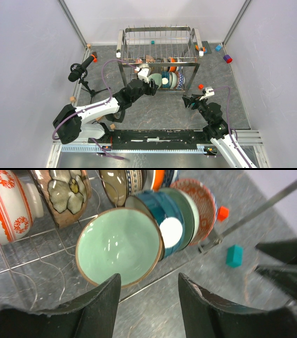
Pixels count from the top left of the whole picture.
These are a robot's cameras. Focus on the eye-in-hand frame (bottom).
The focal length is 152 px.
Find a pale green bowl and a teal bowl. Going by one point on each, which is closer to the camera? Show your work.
Pale green bowl: pixel (119, 250), depth: about 24.7 cm
Teal bowl: pixel (168, 226), depth: about 19.6 cm
Comparison: 19.6 < 24.7
Closer: teal bowl
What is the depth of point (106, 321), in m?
0.10
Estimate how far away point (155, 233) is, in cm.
20.1
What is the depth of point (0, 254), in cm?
25.6
